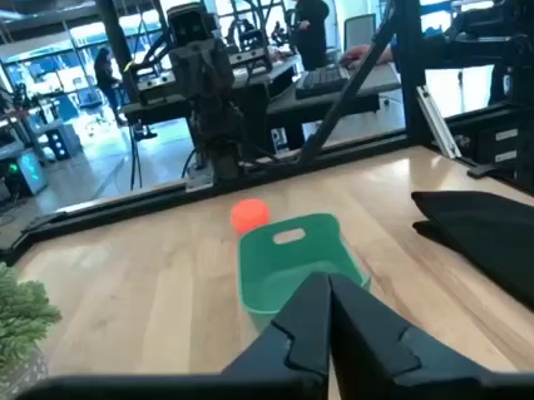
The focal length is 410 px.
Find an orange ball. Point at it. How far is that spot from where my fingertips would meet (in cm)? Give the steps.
Where the fingertips would meet: at (331, 294), depth ~ 11.0 cm
Orange ball: at (250, 211), depth ~ 53.9 cm
Forward = object depth - fingertip depth = 53.9 - 11.0 = 42.9 cm
Right of the fingertips ~ -6.8 cm
Down from the fingertips ~ -3.5 cm
Total distance = sqrt(forward**2 + right**2 + down**2) = sqrt(42.9**2 + (-6.8)**2 + (-3.5)**2) = 43.6 cm
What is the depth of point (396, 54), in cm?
69.9
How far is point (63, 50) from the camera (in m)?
4.196
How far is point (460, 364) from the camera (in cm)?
6.0
